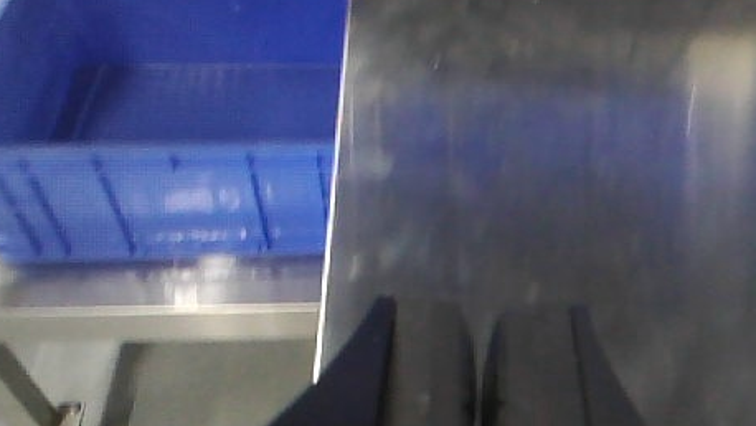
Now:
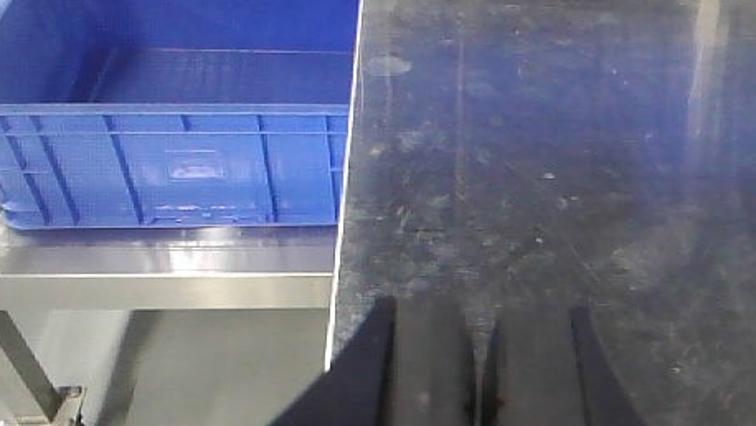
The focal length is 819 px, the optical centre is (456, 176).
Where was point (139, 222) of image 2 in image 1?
[131, 253]
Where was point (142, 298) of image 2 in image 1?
[136, 331]
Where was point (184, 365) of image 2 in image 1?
[182, 374]
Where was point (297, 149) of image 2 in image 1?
[288, 185]
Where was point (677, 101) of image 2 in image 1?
[665, 200]
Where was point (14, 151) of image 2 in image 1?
[1, 190]
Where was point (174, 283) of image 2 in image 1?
[167, 317]
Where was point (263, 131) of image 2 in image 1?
[253, 169]
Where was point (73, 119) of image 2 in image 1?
[61, 161]
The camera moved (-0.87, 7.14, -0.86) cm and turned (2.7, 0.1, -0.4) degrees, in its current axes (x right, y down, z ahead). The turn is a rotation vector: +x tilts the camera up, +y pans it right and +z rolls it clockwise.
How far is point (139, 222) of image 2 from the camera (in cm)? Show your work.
Same point in image 1: (131, 253)
Lens distortion: small
With the camera's turn undone = (131, 253) rotated by (-2.7, -0.1, 0.4) degrees = (127, 290)
Shift in y = 290 - 222 = 68 px
Pixels from centre = 290 - 176 = 114 px
Depth = (focal length × move down - pixels from centre × move ahead) / shift = (819 × 7.14 - 114 × (-0.86)) / 68 = (5847.66 - (-98.04)) / 68 = 5945.7 / 68 = 87.4 cm
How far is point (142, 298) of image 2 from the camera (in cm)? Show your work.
Same point in image 1: (136, 331)
Lens distortion: small
With the camera's turn undone = (136, 331) rotated by (-2.7, -0.1, 0.4) degrees = (130, 369)
Shift in y = 369 - 298 = 71 px
Pixels from centre = 369 - 176 = 193 px
Depth = (focal length × move down - pixels from centre × move ahead) / shift = (819 × 7.14 - 193 × (-0.86)) / 71 = (5847.66 - (-165.98)) / 71 = 6013.64 / 71 = 84.7 cm
